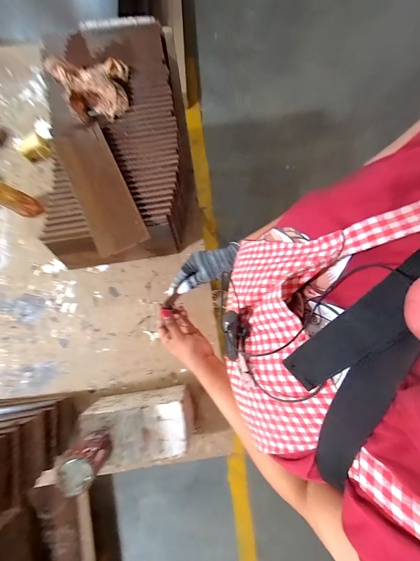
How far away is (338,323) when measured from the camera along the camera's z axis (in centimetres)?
15.7

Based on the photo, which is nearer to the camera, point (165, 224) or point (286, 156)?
point (165, 224)

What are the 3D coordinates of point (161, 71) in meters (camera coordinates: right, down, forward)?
(-0.121, -0.525, 0.538)

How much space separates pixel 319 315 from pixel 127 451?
1.609 ft

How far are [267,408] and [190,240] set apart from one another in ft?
1.583

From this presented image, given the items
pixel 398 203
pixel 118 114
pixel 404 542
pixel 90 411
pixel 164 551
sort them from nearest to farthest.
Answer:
pixel 404 542
pixel 398 203
pixel 90 411
pixel 118 114
pixel 164 551

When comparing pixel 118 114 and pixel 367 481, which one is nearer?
pixel 367 481

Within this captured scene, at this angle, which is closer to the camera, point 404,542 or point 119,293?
point 404,542

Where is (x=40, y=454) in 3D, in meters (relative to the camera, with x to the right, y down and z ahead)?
(-0.339, 0.348, 0.428)

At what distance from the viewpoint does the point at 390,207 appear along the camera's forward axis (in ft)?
0.543

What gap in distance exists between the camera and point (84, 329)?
22.54 inches

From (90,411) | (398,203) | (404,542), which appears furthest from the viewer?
(90,411)

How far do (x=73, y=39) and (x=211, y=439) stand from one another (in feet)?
3.401

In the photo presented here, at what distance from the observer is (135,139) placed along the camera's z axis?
0.521 meters

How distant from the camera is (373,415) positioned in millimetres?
144

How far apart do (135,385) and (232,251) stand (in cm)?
42.8

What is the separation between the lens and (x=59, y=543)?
3.992ft

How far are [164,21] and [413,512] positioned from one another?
2.943 meters

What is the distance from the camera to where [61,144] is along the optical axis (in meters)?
0.510

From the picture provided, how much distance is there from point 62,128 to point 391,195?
2.230ft

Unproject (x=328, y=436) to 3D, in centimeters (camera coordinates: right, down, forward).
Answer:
(9.8, 12.8, 17.6)

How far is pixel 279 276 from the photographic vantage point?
0.708 feet

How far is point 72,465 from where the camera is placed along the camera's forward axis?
37.1 cm
